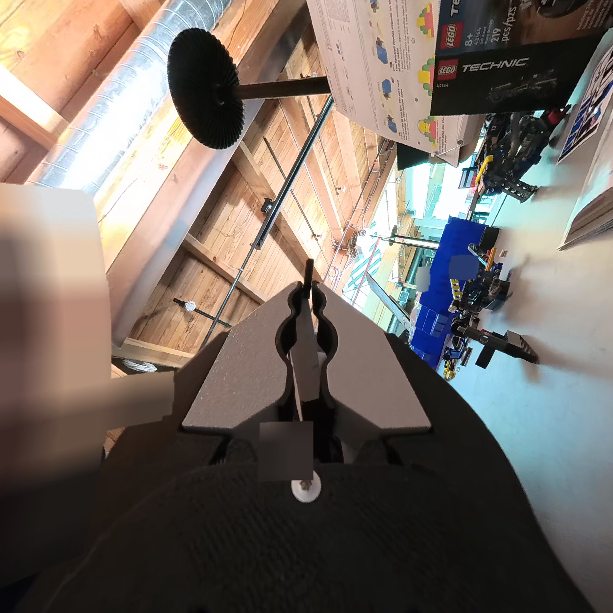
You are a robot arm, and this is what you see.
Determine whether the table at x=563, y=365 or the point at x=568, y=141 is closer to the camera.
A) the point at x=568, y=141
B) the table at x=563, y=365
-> B
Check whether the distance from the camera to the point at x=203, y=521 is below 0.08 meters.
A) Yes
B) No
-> A
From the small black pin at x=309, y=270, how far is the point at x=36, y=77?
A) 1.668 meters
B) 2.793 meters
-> B
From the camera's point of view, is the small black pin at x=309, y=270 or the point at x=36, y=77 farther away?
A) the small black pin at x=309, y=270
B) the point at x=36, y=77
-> B
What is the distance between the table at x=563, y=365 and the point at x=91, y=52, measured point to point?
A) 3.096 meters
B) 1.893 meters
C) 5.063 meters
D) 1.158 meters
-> A
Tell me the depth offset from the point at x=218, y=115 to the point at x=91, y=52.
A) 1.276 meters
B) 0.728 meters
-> B
